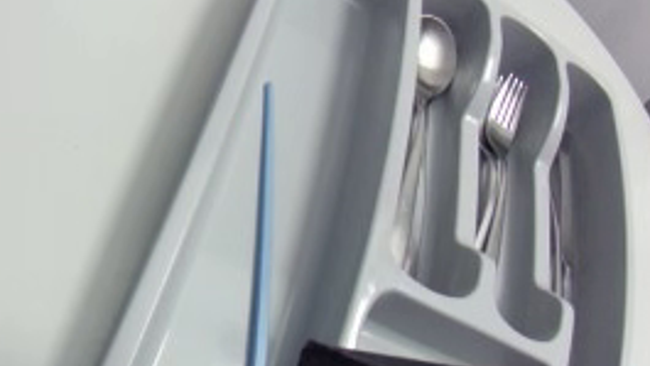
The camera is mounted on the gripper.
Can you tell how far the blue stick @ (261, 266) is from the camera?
10.2in
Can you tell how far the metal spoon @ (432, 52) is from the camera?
14.5in
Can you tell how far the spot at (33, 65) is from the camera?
10.2in
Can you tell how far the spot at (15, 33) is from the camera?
10.3in
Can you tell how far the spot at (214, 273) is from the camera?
9.9in
